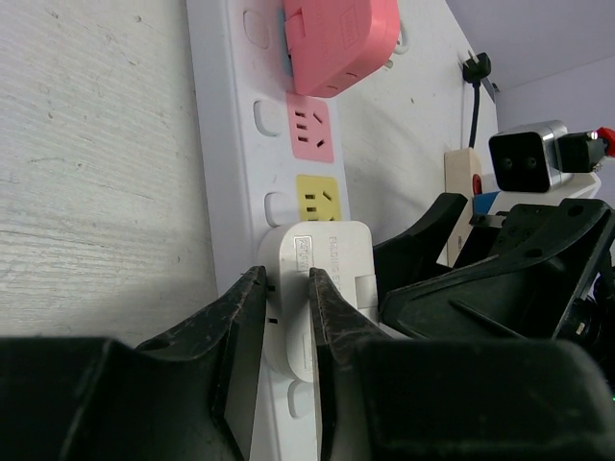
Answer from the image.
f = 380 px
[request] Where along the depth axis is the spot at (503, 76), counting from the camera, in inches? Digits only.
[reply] 28.3
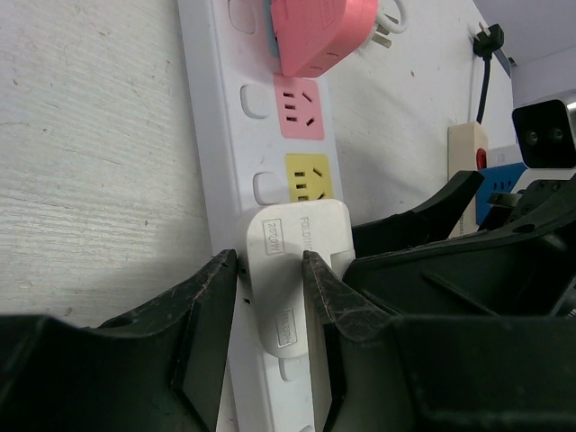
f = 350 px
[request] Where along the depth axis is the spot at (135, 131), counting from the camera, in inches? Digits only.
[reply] 6.2
